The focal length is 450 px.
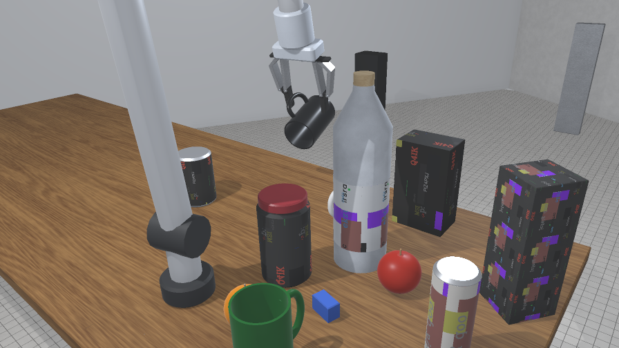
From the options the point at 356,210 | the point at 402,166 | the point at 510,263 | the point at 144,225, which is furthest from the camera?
the point at 144,225

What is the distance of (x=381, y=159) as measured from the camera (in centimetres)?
64.9

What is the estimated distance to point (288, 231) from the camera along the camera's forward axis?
64.8 cm

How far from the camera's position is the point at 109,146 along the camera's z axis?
128.3 cm

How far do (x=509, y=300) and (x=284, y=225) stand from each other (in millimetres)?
320

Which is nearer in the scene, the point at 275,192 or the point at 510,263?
the point at 510,263

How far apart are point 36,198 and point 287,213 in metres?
0.675

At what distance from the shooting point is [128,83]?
1.700ft

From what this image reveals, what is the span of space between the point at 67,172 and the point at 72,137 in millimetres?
289

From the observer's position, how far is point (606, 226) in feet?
7.623

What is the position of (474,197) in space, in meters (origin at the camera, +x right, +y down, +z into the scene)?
(0.970, 0.136, 2.649)

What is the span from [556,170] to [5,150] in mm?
1373

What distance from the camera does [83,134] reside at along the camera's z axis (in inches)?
54.66

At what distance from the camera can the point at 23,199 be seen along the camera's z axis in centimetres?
99.2

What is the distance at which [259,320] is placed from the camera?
0.552 meters

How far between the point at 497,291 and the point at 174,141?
1.579 feet

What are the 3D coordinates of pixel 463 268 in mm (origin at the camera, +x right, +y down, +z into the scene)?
(174, 107, 510)

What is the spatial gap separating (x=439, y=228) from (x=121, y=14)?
23.78 inches

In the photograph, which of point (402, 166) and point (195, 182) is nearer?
point (402, 166)

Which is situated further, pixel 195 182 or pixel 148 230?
pixel 195 182

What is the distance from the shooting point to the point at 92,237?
0.842 metres

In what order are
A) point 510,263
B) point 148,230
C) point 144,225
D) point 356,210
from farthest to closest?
point 144,225, point 356,210, point 148,230, point 510,263

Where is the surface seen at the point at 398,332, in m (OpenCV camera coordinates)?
(0.119, 0.212, 0.605)
